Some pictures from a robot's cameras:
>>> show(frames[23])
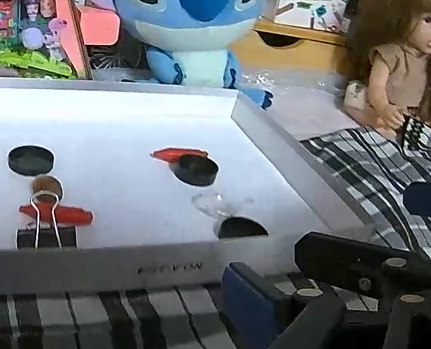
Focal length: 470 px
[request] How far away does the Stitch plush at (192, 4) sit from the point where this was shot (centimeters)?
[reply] 40.7 centimeters.
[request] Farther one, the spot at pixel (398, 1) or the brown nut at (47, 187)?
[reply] The spot at pixel (398, 1).
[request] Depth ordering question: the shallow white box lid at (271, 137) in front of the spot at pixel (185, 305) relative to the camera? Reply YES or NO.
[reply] NO.
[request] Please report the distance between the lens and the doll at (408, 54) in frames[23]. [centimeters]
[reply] 58.2 centimeters.
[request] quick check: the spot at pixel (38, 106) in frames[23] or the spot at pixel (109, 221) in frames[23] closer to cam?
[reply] The spot at pixel (109, 221) in frames[23].
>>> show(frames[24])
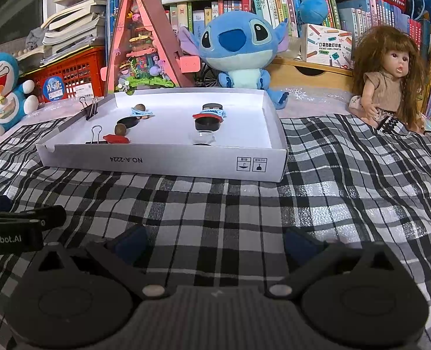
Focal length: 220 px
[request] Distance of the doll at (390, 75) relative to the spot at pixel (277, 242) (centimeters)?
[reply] 42.7 centimeters.
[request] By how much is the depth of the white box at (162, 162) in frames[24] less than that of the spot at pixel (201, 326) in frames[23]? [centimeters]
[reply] 4.4 centimeters.
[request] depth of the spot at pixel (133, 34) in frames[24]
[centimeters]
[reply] 33.5 centimeters.
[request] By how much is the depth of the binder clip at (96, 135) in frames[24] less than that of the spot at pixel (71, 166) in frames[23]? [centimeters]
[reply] 5.3 centimeters.
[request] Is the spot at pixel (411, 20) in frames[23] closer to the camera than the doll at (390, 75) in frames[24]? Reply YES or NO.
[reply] NO.
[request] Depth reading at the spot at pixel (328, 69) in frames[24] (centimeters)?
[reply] 40.6 centimeters.
